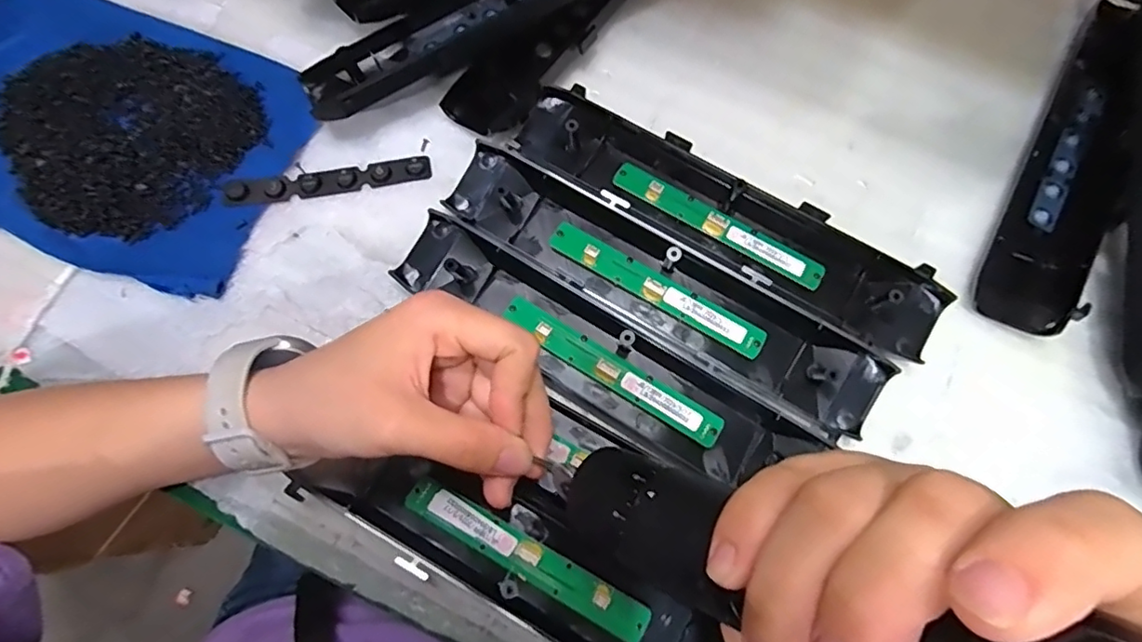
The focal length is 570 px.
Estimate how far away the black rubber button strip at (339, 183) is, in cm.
36.2
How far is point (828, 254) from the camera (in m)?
0.34
